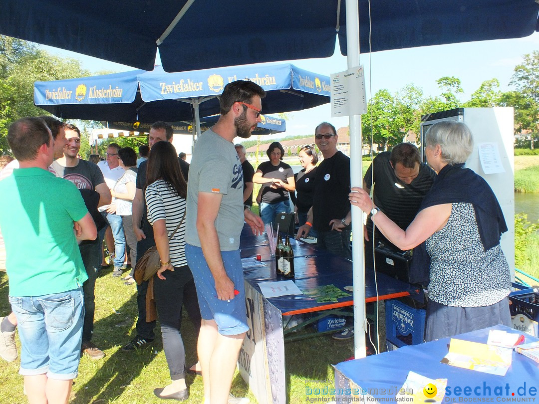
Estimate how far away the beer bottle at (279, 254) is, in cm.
256.7
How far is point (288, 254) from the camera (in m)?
2.469
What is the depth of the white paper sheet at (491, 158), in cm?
355.5
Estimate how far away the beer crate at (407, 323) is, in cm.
248.8
